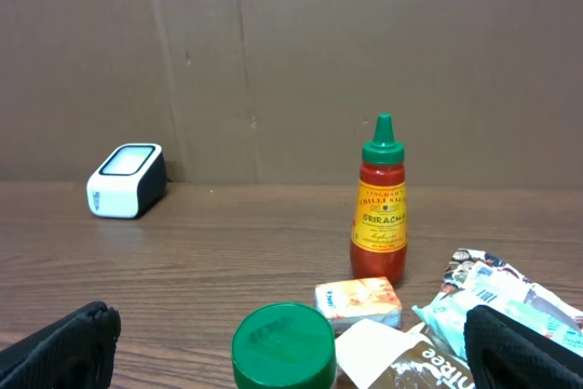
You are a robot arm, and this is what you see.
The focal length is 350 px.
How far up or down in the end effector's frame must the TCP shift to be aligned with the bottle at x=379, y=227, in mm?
For the arm to point straight at the bottle at x=379, y=227, its up/down shift in gripper coordinates is 108 mm down.
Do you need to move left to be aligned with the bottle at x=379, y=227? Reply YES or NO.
NO.
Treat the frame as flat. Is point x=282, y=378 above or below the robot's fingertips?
Point x=282, y=378 appears below the robot's fingertips in the frame.
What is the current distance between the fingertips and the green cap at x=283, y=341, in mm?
Straight-line range from the fingertips to the green cap at x=283, y=341: 136 mm.
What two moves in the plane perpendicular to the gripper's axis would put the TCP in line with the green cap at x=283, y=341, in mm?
The sideways and vertical offset from the gripper's axis to the green cap at x=283, y=341 is 10 mm to the left and 103 mm down.
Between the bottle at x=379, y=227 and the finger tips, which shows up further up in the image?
In the image, the bottle at x=379, y=227 appears further up.
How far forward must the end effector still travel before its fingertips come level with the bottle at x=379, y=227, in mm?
Only counting the approach direction, the bottle at x=379, y=227 is forward of the fingertip plane by 237 mm.
